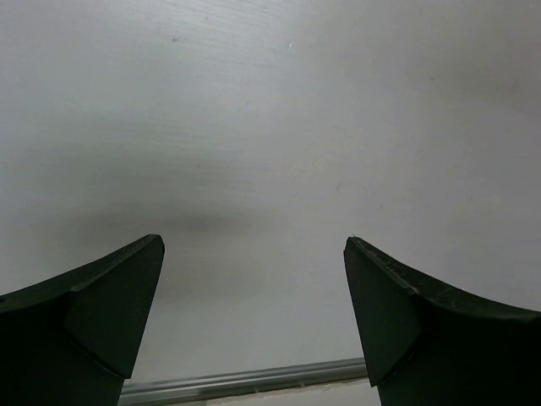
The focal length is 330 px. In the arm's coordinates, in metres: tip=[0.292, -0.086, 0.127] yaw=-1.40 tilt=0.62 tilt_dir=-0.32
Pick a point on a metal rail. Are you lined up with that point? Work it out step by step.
Metal rail: at (205, 388)
Going straight down, the gripper lands at: (209, 179)
Gap right in the picture ≈ -0.017 m
Gap up in the picture ≈ -0.219 m
Picture right, in the arm's axes = (cos(yaw), sin(yaw)) = (cos(-1.40), sin(-1.40)) = (0.170, -0.985)
Picture up, in the arm's axes = (-sin(yaw), cos(yaw)) = (0.985, 0.170)
Move = gap right * picture right + gap up * picture up = -0.017 * (0.170, -0.985) + (-0.219) * (0.985, 0.170) = (-0.219, -0.020) m
New position = tip + move = (0.292, -0.086) + (-0.219, -0.020) = (0.073, -0.106) m
Length of the move = sqrt((-0.219)^2 + (-0.020)^2) = 0.220 m
Lined up (within 0.02 m)? 0.220 >= 0.02, so no
